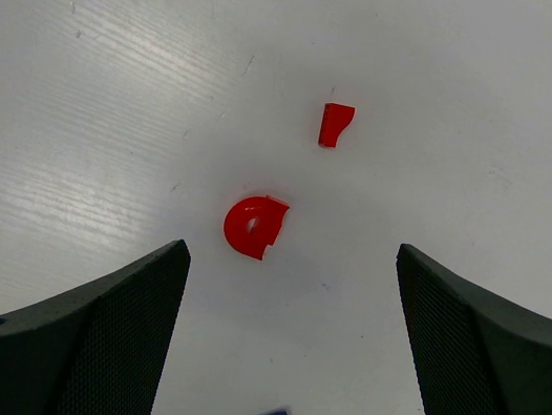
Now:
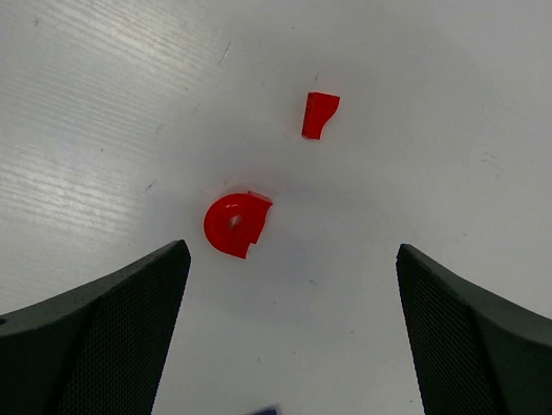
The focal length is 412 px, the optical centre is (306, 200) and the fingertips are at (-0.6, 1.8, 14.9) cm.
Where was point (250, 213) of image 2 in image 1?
[267, 216]
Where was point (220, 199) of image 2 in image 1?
[240, 201]
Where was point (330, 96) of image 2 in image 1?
[345, 107]
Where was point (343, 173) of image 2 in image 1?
[357, 181]
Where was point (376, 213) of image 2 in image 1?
[388, 221]
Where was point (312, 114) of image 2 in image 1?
[328, 124]
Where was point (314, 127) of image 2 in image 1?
[330, 136]
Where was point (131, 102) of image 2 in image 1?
[161, 109]
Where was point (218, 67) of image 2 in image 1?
[242, 78]
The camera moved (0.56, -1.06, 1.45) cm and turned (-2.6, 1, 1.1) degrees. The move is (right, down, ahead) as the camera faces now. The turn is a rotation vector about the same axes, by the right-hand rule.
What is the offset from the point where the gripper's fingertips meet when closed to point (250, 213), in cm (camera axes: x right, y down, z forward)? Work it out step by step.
Same point in image 1: (267, 216)
Lens distortion: small
Corrected for the turn = (267, 216) rotated by (2.6, -1, -1.1) degrees = (260, 198)
Disparity in y = 198 - 213 = -15 px
Pixels from centre = 198 - 200 = -2 px
Depth = (focal length × move down - pixels from centre × move ahead) / disparity = (412 × (-1.06) - (-2) × 1.45) / (-15) = (-436.72 - (-2.9)) / (-15) = -433.82 / (-15) = 28.9 cm
Right of the camera = (x - centre x) × depth / focal length = (250 - 306) × 28.9 / 412 = -3.9 cm
Down from the camera = (y - centre y) × depth / focal length = (213 - 200) × 28.9 / 412 = 0.9 cm
Offset = (right, down, depth) - fingertips = (-3.9, 0.9, 28.9) - (-0.6, 1.8, 14.9) = (-3.3, -0.9, 14.0) cm
Between the fingers? no
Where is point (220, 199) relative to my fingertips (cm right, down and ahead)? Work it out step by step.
Same point in image 1: (240, 201)
Lens distortion: small
Corrected for the turn = (240, 201) rotated by (2.6, -1, -1.1) degrees = (232, 184)
Disparity in y = 184 - 199 = -15 px
Pixels from centre = 184 - 200 = -16 px
Depth = (focal length × move down - pixels from centre × move ahead) / disparity = (412 × (-1.06) - (-16) × 1.45) / (-15) = (-436.72 - (-23.2)) / (-15) = -413.52 / (-15) = 27.6 cm
Right of the camera = (x - centre x) × depth / focal length = (220 - 306) × 27.6 / 412 = -5.8 cm
Down from the camera = (y - centre y) × depth / focal length = (199 - 200) × 27.6 / 412 = -0.1 cm
Offset = (right, down, depth) - fingertips = (-5.8, -0.1, 27.6) - (-0.6, 1.8, 14.9) = (-5.2, -1.9, 12.7) cm
Between the fingers? no
